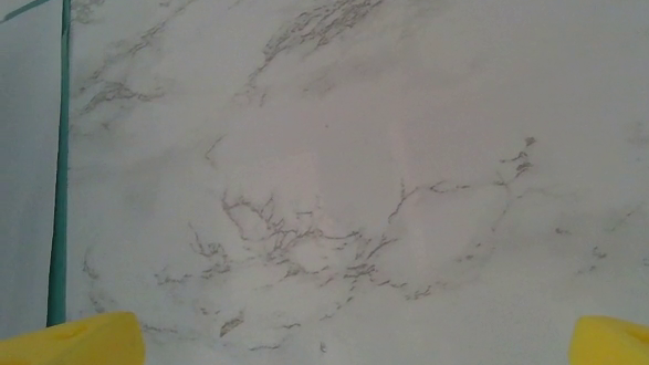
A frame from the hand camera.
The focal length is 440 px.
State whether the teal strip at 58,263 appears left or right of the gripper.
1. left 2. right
1
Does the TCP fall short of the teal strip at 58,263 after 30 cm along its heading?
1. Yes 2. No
2
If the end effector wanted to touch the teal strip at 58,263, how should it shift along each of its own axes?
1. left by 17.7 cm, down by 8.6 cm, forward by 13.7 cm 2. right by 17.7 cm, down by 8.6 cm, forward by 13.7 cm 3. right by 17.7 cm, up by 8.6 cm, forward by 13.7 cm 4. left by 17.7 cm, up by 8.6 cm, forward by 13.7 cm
1
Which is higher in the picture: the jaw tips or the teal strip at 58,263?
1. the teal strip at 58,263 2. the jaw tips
1
